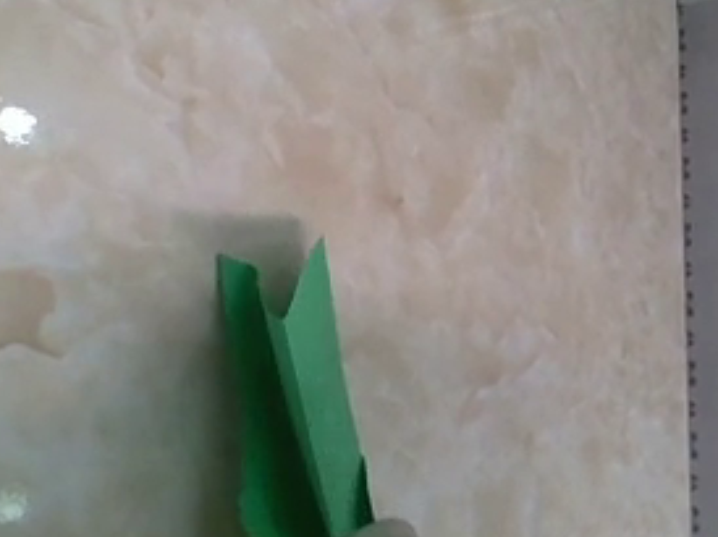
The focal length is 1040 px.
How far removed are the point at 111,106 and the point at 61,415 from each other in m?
0.106

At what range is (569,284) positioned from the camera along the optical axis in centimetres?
63.4

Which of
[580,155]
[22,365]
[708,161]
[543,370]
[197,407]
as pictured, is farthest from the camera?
[708,161]

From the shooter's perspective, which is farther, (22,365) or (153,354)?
(153,354)

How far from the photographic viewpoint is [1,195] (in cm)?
31.3

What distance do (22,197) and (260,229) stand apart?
0.367 ft

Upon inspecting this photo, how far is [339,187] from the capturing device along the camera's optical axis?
0.452 m

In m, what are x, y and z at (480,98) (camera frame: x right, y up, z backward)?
(0.066, 0.092, -0.564)

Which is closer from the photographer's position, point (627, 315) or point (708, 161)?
point (627, 315)

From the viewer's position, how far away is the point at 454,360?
51.6 centimetres

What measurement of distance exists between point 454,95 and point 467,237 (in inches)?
2.91

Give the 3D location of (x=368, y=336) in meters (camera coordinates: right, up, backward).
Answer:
(0.004, -0.030, -0.459)

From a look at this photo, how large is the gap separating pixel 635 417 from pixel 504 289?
0.190 metres

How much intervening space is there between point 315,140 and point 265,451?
13.8 cm

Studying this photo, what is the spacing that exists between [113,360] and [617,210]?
0.448m

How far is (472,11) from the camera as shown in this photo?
1.853 ft

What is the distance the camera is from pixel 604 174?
69.3 centimetres

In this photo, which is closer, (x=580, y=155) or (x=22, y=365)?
(x=22, y=365)

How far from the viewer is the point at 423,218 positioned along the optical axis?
0.505 m

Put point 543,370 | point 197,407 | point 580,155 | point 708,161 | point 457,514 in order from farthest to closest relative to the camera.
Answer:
point 708,161 > point 580,155 > point 543,370 > point 457,514 > point 197,407

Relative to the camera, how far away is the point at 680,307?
782 mm

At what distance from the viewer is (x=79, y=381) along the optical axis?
331 millimetres

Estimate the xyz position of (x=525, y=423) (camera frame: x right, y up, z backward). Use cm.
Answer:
(9.1, -8.5, -57.0)
